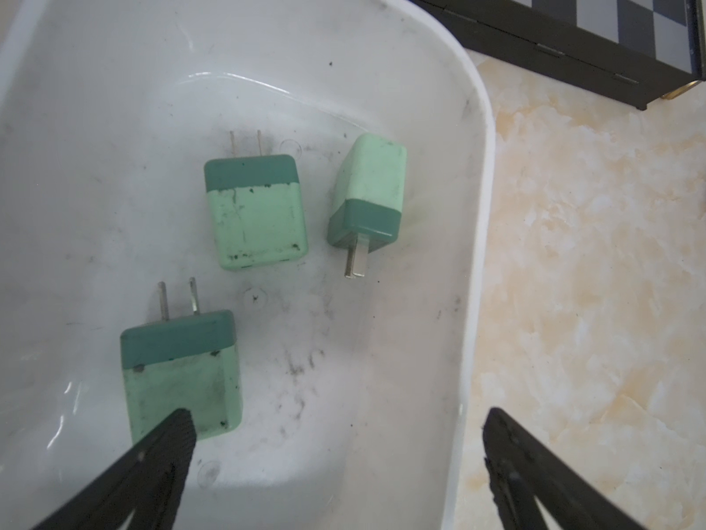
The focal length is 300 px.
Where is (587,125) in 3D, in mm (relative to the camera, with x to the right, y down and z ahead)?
(181, -101, 236)

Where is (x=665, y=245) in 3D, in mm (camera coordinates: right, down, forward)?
(250, -14, 247)

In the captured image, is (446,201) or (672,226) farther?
(672,226)

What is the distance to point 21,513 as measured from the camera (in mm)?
111

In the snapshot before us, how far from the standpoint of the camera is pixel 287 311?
0.153 m

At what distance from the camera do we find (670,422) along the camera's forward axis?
0.749 feet

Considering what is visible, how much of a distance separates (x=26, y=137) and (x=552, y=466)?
0.549 feet

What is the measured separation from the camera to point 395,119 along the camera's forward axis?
16.6 centimetres

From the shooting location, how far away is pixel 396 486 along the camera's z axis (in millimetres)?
124

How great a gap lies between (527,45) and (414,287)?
182 millimetres

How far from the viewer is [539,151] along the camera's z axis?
219 millimetres

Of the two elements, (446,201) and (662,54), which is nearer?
(446,201)

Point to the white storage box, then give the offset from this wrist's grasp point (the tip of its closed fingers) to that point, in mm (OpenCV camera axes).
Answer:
[482, 183], offset (55, -79, 24)

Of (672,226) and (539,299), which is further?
(672,226)

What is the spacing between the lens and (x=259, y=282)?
15.1 cm

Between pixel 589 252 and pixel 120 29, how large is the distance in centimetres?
29.6

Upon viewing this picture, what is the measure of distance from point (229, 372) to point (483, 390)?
149 millimetres

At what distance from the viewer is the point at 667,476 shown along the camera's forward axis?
22.2 cm
